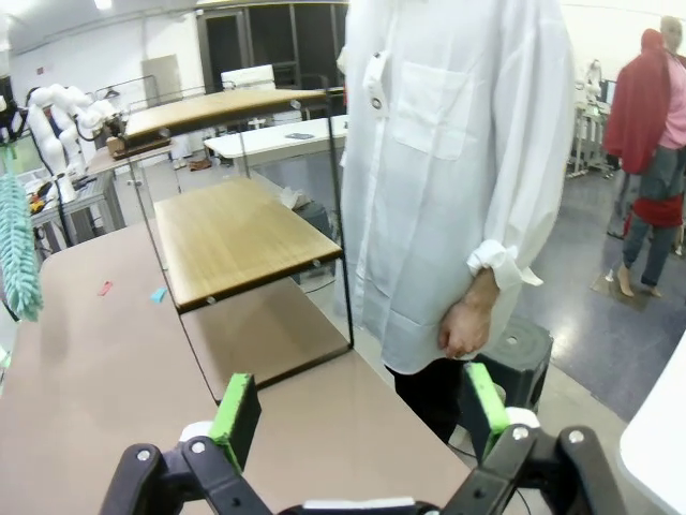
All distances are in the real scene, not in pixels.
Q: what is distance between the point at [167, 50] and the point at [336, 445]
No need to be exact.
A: about 6.4 meters
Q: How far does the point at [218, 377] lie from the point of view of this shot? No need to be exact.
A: about 0.5 meters
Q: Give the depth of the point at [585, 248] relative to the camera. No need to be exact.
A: about 2.4 meters
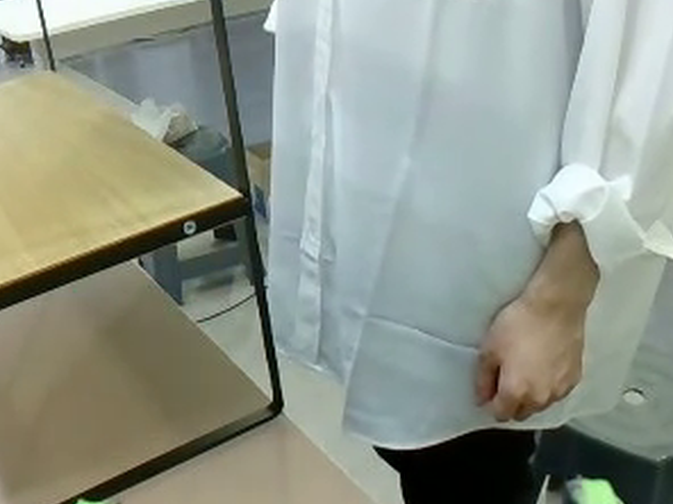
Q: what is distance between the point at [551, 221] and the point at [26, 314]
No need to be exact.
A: about 0.4 meters
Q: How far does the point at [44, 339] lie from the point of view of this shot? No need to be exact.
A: about 0.6 meters
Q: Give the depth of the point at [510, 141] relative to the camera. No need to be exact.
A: about 0.6 meters
